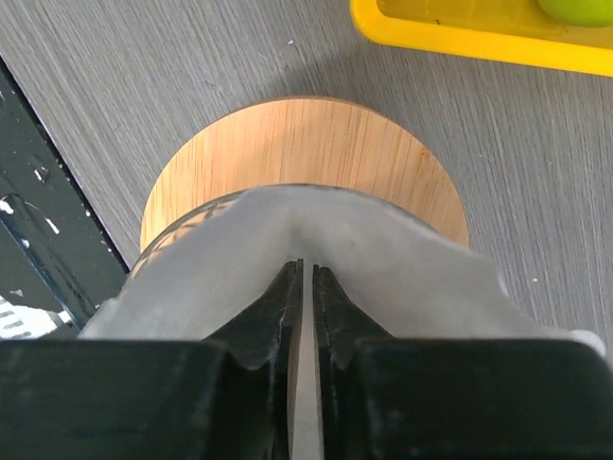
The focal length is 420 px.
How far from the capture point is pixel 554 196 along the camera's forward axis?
0.947 ft

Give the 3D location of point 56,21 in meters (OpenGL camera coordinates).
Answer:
(-0.151, 0.125, -0.249)

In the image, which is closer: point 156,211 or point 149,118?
point 156,211

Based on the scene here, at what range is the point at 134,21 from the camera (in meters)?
0.248

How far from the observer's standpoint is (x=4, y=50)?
0.839ft

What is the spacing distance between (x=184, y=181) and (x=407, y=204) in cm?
7.6

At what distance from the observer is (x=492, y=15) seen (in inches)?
9.44

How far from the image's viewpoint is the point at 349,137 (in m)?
0.133

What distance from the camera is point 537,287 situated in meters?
0.319

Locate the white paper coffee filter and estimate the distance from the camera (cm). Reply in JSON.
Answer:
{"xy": [397, 256], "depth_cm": 14.0}

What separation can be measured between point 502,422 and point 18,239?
1.174ft

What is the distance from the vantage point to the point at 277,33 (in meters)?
0.249

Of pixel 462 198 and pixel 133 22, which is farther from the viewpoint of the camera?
pixel 462 198

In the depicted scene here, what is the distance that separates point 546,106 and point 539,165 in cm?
3.9

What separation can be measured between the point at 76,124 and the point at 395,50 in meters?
0.211

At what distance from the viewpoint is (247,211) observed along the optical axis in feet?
0.435

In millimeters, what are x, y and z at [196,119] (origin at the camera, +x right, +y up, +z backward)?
(-72, 72, -271)

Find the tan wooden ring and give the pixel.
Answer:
[301, 150]
